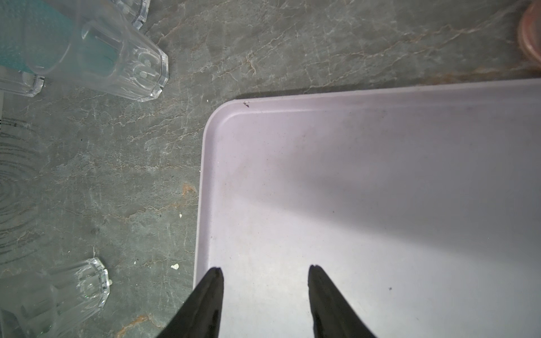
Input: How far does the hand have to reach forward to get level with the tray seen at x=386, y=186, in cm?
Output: 5.9 centimetres
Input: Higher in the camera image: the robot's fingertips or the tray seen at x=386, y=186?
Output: the tray seen at x=386, y=186
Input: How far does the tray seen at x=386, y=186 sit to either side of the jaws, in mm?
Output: 93 millimetres right
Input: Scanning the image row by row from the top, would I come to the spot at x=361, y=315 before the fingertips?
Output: no
